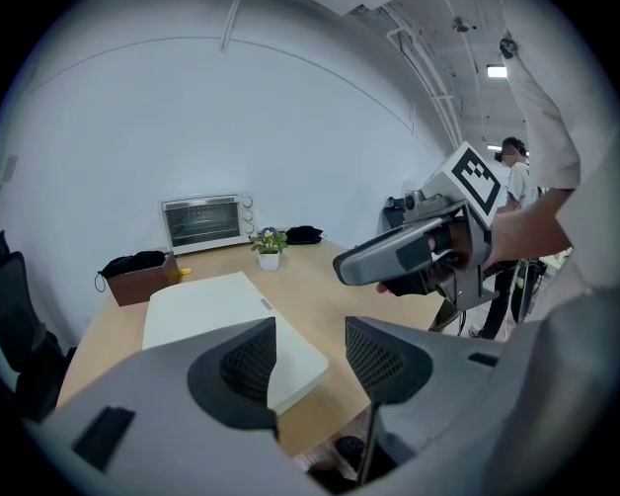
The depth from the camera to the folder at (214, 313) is 22.8 cm.
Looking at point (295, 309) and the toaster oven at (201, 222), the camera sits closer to point (295, 309).
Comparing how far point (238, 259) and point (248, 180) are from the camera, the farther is point (248, 180).
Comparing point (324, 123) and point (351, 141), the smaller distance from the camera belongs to point (324, 123).
